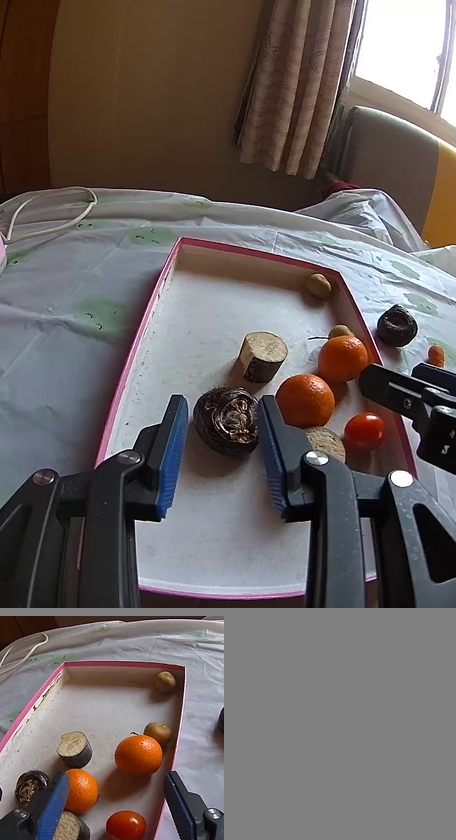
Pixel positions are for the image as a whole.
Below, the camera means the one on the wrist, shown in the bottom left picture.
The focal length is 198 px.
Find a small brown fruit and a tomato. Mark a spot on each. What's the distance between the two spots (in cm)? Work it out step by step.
Small brown fruit: at (158, 732), depth ≈ 18.0 cm
Tomato: at (126, 828), depth ≈ 12.9 cm
Difference in the image plane ≈ 7.4 cm
Depth difference = 18.0 - 12.9 = 5.1 cm
Straight-line distance = √(difference in the image plane² + depth difference²) = √(7.4² + 5.1²) = 9.0 cm
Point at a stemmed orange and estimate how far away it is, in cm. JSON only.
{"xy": [139, 755], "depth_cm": 15.7}
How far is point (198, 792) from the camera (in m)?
0.16
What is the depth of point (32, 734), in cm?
24.4
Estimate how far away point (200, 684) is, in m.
0.25
